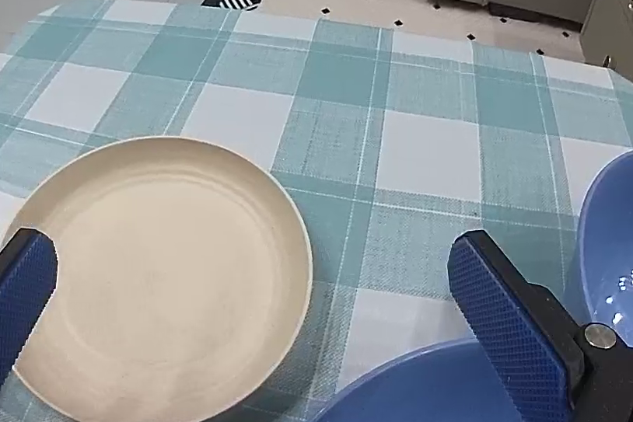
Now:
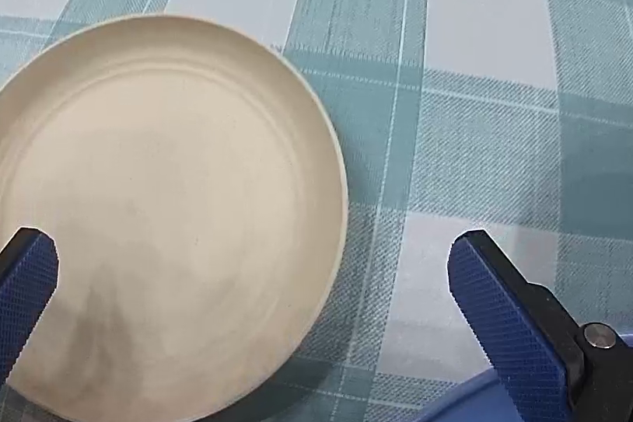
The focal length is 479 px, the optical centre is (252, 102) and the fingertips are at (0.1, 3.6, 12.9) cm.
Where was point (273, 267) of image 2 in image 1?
[254, 323]
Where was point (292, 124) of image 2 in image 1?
[273, 221]
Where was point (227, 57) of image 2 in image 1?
[226, 172]
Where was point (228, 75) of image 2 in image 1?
[226, 185]
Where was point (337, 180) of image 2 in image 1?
[306, 263]
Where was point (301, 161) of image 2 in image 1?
[279, 248]
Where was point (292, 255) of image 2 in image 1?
[270, 314]
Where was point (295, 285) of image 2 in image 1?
[267, 335]
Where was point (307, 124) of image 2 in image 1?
[285, 222]
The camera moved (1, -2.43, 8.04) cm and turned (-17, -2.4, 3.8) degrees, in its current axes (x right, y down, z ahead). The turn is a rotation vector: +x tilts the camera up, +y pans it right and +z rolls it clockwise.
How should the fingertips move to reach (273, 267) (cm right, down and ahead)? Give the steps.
Same point in image 1: (254, 323)
Lens distortion: too large to triangulate
Depth: about 19.4 cm
Right of the camera: about 0.9 cm
Down from the camera: about 7.0 cm
Offset = (right, down, depth) - fingertips = (0.9, 7.0, 19.4) - (0.1, 3.6, 12.9) = (0.8, 3.4, 6.5) cm
Would the fingertips close on that exact spot? no
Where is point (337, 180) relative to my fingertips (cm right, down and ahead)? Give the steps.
Same point in image 1: (306, 263)
Lens distortion: too large to triangulate
Depth: about 18.6 cm
Right of the camera = (x - centre x) * depth / focal length = (337 - 252) * 18.6 / 479 = 3.3 cm
Down from the camera = (y - centre y) * depth / focal length = (180 - 102) * 18.6 / 479 = 3.0 cm
Offset = (right, down, depth) - fingertips = (3.3, 3.0, 18.6) - (0.1, 3.6, 12.9) = (3.2, -0.6, 5.7) cm
Would the fingertips close on that exact spot? no
